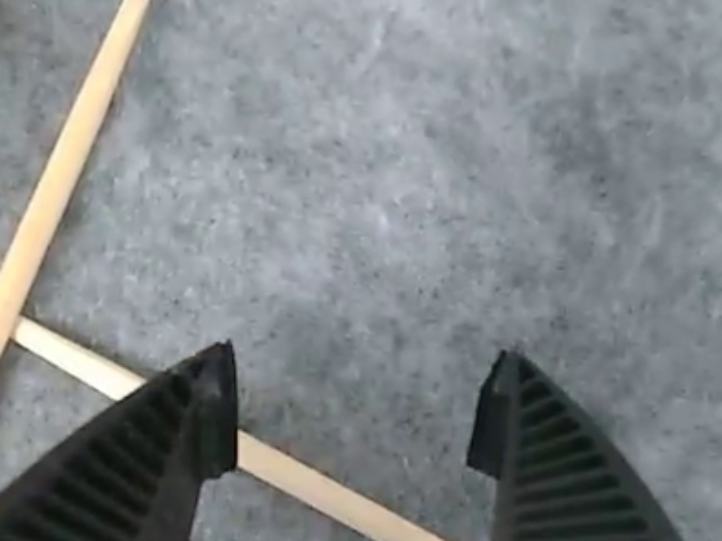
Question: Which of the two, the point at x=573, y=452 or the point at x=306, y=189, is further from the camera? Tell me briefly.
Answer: The point at x=306, y=189, I'd say.

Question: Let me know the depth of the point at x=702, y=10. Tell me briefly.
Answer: 172 millimetres from the camera.

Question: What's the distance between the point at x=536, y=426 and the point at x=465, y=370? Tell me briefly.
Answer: I get 43 millimetres.

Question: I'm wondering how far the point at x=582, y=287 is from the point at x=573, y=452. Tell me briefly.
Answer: About 59 millimetres, straight-line.

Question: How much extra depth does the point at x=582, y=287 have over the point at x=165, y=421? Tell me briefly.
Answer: The gap is 53 millimetres.

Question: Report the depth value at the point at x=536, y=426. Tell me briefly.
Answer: 112 millimetres.

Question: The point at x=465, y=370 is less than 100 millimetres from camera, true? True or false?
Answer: False.

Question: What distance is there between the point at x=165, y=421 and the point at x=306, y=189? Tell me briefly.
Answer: Around 60 millimetres.

